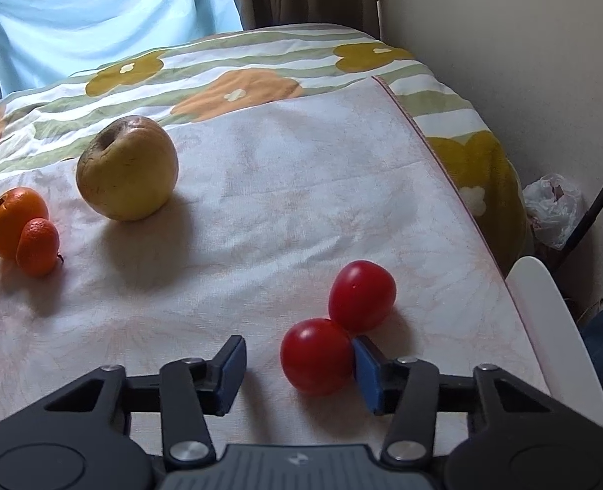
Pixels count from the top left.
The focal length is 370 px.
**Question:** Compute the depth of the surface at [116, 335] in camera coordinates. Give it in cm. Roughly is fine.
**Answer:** 18 cm.

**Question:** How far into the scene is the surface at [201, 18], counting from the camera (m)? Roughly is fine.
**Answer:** 1.30 m.

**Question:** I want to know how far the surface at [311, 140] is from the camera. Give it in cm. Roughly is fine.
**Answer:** 29 cm.

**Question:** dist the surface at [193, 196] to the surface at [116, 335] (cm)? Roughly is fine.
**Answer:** 11 cm.

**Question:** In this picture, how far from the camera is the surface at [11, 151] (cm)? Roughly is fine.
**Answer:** 75 cm.

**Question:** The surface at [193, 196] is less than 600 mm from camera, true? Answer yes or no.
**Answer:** Yes.

